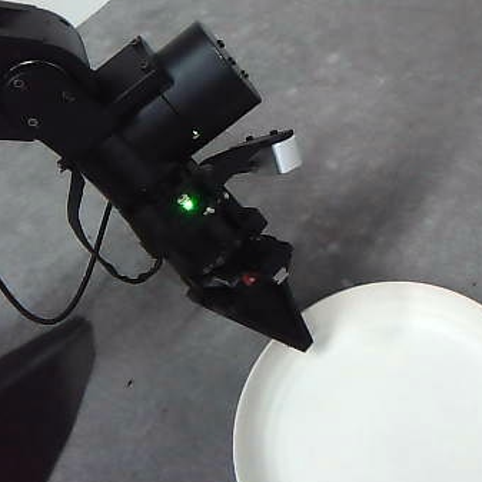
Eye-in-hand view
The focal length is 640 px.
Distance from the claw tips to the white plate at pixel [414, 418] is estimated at 35 centimetres.
